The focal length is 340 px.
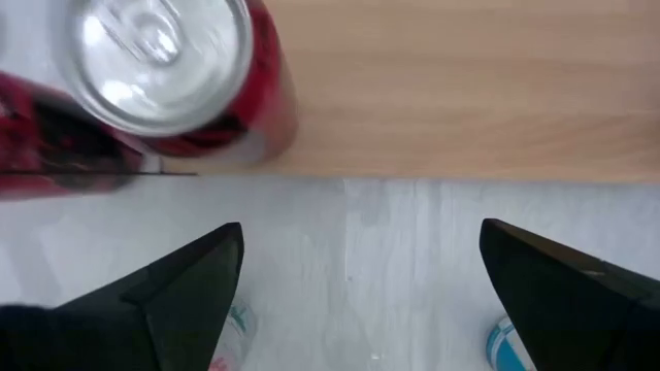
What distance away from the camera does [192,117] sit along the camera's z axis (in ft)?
0.31

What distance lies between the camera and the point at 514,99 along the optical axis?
0.22 metres

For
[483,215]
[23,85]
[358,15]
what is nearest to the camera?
[23,85]

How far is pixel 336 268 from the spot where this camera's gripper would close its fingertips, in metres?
0.16

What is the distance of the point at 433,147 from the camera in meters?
0.22

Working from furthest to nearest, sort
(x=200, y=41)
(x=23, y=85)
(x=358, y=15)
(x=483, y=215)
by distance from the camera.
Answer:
(x=483, y=215) → (x=358, y=15) → (x=23, y=85) → (x=200, y=41)

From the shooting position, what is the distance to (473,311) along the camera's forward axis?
26.6cm

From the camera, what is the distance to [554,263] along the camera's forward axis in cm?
7.6

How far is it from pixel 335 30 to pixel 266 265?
7.00 inches

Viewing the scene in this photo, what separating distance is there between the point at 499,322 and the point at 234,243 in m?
0.25

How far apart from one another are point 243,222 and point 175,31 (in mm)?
183

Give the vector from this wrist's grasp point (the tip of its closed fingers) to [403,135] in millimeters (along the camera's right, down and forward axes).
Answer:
(39, -51, 107)

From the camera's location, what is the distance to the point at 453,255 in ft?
0.87

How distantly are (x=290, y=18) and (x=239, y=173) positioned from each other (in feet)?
0.34

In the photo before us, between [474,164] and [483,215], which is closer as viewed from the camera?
[474,164]

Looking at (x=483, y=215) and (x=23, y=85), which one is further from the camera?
(x=483, y=215)

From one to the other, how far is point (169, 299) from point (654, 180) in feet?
0.96

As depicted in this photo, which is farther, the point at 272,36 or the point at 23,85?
the point at 23,85

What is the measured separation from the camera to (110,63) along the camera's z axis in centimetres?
9.3

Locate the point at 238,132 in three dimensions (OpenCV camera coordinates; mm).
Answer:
(-29, -17, 108)

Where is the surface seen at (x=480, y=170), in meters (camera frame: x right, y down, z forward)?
(0.099, -0.010, 0.217)

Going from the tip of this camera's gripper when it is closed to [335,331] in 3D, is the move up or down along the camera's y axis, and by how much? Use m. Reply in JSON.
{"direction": "down", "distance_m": 0.097}

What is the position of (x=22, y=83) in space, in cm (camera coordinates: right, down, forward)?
(-14.8, -4.9, 16.1)

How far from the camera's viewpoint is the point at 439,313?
0.871ft

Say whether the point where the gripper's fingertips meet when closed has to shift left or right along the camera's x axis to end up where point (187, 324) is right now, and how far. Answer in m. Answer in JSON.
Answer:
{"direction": "left", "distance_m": 0.041}

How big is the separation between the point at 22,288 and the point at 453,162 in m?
0.34

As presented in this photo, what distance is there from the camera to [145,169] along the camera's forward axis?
0.26 metres
